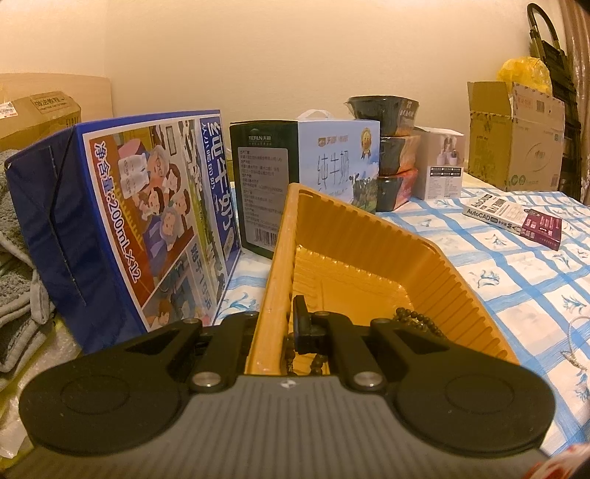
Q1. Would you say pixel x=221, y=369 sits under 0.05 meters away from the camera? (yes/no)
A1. No.

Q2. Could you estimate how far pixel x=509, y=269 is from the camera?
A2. Around 32.6 centimeters.

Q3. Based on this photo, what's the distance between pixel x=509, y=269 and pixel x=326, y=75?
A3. That's roughly 103.7 centimeters.

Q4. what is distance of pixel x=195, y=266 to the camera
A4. About 25.1 centimeters.

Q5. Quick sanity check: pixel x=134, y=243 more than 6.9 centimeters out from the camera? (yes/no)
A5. Yes.

